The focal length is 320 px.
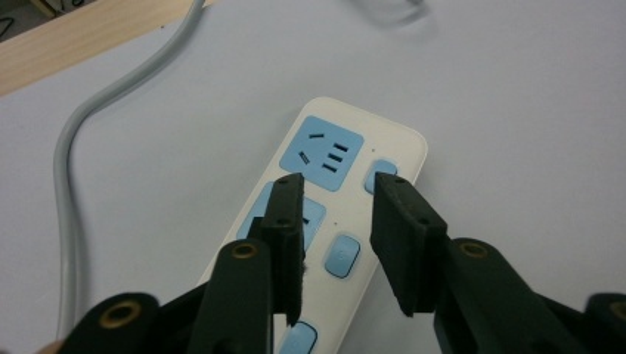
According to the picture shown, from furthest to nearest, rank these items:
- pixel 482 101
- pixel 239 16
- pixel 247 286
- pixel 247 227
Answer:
pixel 239 16 > pixel 482 101 > pixel 247 227 > pixel 247 286

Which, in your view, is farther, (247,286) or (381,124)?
(381,124)

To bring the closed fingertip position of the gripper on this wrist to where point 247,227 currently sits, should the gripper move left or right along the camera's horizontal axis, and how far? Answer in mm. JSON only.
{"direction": "left", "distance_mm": 42}

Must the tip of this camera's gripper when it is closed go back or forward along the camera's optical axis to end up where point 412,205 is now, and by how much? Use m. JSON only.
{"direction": "back", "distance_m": 0.032}

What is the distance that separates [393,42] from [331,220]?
14.5 centimetres

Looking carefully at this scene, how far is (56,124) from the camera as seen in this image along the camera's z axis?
234 mm

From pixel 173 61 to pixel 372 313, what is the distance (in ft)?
0.737

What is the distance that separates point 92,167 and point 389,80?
0.209 m

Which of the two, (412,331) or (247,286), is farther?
(412,331)

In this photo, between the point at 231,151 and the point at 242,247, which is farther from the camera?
the point at 231,151

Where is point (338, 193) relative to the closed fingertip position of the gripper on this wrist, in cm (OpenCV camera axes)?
(0.3, 0.1, 4.4)

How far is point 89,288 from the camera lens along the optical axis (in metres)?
0.186

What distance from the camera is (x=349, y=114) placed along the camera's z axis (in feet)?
0.567

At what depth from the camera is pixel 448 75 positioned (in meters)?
0.209

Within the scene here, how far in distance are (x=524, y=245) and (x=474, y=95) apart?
95mm

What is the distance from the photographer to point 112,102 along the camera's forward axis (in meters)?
0.236

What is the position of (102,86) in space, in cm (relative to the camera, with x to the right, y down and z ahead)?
(-16.1, -7.0, 24.3)

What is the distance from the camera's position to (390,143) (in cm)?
16.3

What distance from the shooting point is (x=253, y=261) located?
0.223ft

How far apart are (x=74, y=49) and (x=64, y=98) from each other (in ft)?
0.275

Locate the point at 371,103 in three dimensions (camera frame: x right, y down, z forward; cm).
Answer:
(3.8, -4.8, 20.8)

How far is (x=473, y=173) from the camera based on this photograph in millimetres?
184

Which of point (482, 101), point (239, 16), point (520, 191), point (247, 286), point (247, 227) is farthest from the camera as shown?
point (239, 16)

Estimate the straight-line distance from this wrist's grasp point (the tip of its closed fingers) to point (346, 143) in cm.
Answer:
5.9

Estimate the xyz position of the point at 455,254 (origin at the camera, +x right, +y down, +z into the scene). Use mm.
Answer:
(31, 17, 69)

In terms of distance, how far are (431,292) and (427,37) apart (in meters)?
0.200

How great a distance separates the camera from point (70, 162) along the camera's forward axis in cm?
22.0
